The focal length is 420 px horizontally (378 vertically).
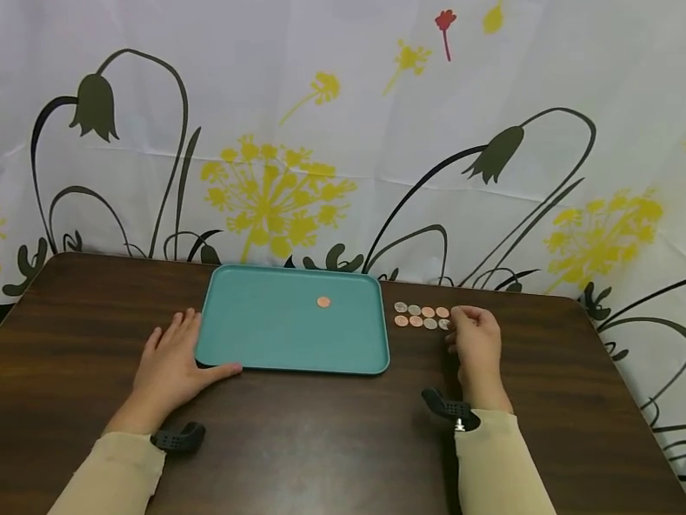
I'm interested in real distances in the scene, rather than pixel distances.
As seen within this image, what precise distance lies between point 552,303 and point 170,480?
74.9 cm

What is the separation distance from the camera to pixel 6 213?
601 millimetres

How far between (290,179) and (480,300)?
17.79 inches

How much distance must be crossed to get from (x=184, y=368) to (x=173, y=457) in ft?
0.395

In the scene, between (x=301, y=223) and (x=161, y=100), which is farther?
(x=301, y=223)

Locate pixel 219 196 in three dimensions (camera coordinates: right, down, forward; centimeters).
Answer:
(-20.8, -11.3, 69.9)

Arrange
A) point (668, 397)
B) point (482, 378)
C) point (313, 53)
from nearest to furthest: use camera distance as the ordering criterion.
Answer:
point (313, 53)
point (482, 378)
point (668, 397)

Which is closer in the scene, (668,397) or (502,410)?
(502,410)

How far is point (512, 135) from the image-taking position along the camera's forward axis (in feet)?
2.144

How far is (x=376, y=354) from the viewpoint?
68.5 cm

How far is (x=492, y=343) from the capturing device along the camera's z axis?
0.642 meters

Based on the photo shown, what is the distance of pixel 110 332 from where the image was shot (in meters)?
0.650

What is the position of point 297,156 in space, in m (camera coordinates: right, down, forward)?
(-0.071, -0.172, 0.642)

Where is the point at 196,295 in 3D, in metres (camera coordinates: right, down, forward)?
(-0.258, 0.074, 0.735)

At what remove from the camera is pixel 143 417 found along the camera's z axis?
0.499m

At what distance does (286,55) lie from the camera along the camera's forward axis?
539 mm

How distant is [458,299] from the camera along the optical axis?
83.4 cm

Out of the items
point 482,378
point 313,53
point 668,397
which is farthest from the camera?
point 668,397

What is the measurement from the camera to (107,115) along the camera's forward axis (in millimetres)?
587

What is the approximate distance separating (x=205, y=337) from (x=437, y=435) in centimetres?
37.4

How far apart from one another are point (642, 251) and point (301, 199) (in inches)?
23.99

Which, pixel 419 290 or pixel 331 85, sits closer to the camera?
pixel 331 85

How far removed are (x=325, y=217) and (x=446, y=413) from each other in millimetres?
379
